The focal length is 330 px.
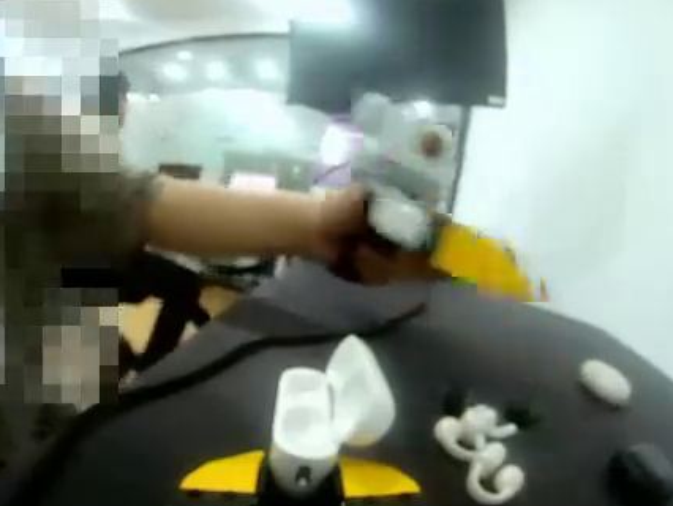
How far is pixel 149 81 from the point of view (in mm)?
2416

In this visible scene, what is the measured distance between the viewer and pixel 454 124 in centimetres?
221.9

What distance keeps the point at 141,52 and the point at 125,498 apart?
11.428 feet

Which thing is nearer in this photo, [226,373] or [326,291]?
[226,373]

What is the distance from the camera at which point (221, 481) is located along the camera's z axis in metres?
0.077

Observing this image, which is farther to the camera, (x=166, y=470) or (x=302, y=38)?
(x=302, y=38)

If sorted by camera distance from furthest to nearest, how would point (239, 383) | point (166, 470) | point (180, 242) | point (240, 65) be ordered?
point (240, 65), point (180, 242), point (239, 383), point (166, 470)

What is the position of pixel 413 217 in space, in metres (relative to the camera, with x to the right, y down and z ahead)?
(0.042, -0.020, 0.178)

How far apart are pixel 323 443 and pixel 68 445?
0.099 meters

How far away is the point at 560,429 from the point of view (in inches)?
6.38

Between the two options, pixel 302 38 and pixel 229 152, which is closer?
pixel 302 38

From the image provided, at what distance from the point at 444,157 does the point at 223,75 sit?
2.769 m

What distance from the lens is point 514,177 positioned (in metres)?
1.313

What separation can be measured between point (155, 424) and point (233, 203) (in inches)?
8.53

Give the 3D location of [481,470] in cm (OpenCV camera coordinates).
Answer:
(6.5, 8.8, 11.0)

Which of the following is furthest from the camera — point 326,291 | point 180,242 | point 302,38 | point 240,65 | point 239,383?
point 240,65

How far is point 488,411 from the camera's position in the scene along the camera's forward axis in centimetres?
15.3

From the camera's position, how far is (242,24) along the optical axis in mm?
2254

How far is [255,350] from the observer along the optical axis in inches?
8.03

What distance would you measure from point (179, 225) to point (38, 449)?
0.804 feet

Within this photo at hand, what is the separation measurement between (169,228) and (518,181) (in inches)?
53.88

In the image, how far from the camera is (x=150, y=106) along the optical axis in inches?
96.62

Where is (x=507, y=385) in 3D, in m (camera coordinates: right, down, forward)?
(0.136, 0.095, 0.220)
